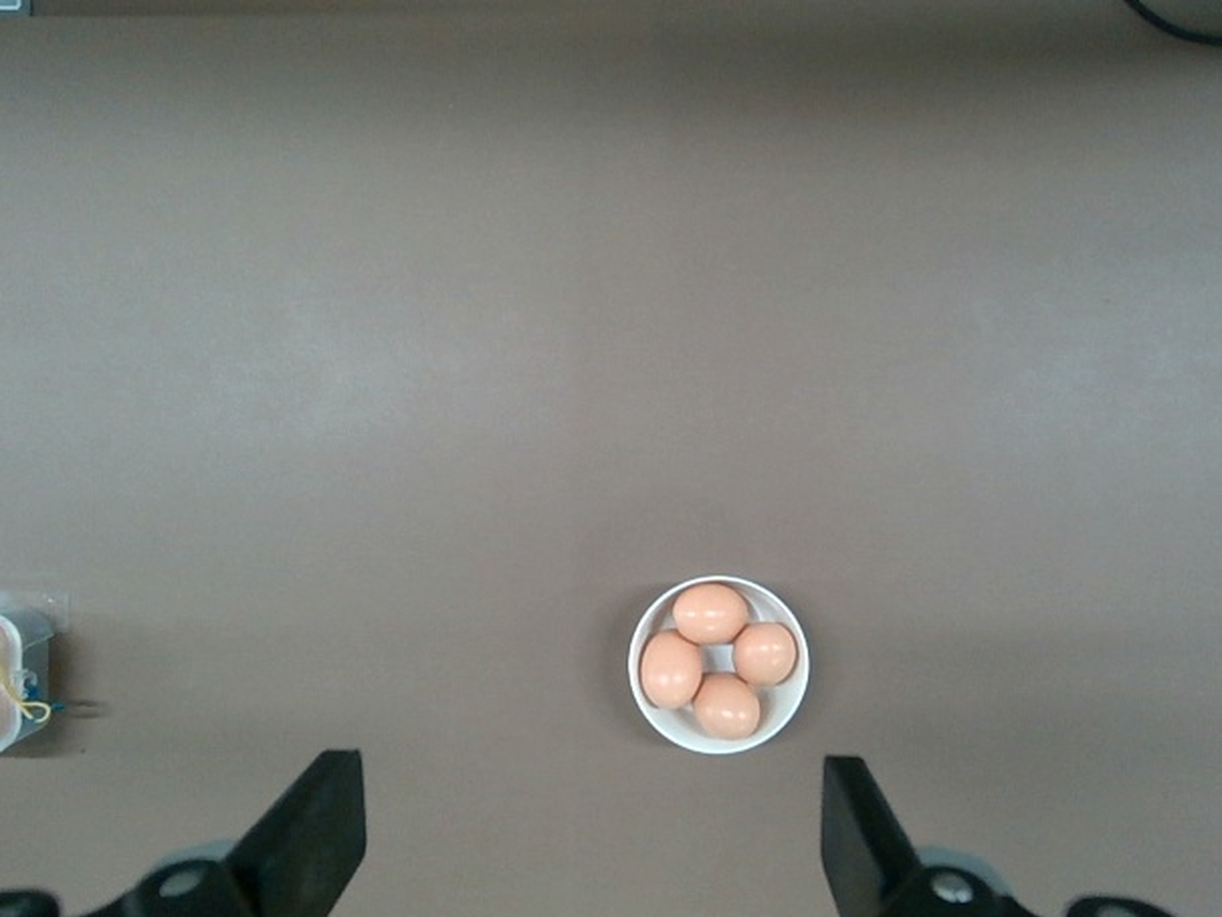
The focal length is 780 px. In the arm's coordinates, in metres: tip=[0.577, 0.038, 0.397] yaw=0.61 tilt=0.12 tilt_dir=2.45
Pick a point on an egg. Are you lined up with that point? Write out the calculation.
Egg: at (711, 610)
Spot straight below the gripper: (649, 569)
Offset right in the picture ≈ 0.042 m
Offset up in the picture ≈ -0.023 m
Picture right, in the arm's axes = (cos(yaw), sin(yaw)) = (cos(0.61), sin(0.61)) = (0.820, 0.573)
Picture up, in the arm's axes = (-sin(yaw), cos(yaw)) = (-0.573, 0.820)
Move = offset right · picture right + offset up · picture up = 0.042 · (0.820, 0.573) + (-0.023) · (-0.573, 0.820) = (0.048, 0.005) m
Goal = tip + move = (0.577, 0.038) + (0.048, 0.005) = (0.625, 0.043) m
Distance to move = √(0.048² + 0.005²) = 0.048 m
Lined up (within 0.02 m)? 0.048 ≥ 0.02, so no
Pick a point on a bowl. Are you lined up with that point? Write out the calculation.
Bowl: at (782, 697)
Spot straight below the gripper: (649, 569)
Offset right in the picture ≈ 0.090 m
Offset up in the picture ≈ -0.085 m
Picture right, in the arm's axes = (cos(yaw), sin(yaw)) = (cos(0.61), sin(0.61)) = (0.820, 0.573)
Picture up, in the arm's axes = (-sin(yaw), cos(yaw)) = (-0.573, 0.820)
Move = offset right · picture right + offset up · picture up = 0.090 · (0.820, 0.573) + (-0.085) · (-0.573, 0.820) = (0.123, -0.018) m
Goal = tip + move = (0.577, 0.038) + (0.123, -0.018) = (0.700, 0.020) m
Distance to move = √(0.123² + (-0.018)²) = 0.124 m
Lined up (within 0.02 m)? 0.124 ≥ 0.02, so no
